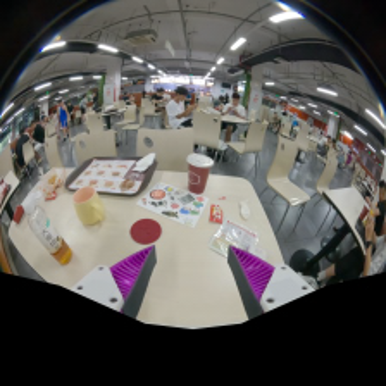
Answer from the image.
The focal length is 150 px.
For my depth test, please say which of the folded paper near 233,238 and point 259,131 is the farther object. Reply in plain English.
point 259,131
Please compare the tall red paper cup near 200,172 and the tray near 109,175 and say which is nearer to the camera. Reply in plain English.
The tall red paper cup, it seems.
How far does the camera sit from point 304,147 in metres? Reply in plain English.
Estimated at 2.72 meters.
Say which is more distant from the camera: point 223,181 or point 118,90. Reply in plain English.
Point 118,90 sits farther back.
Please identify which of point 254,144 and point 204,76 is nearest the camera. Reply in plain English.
It looks like point 254,144 is nearer.
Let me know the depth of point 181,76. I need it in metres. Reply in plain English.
It's 5.98 meters away.
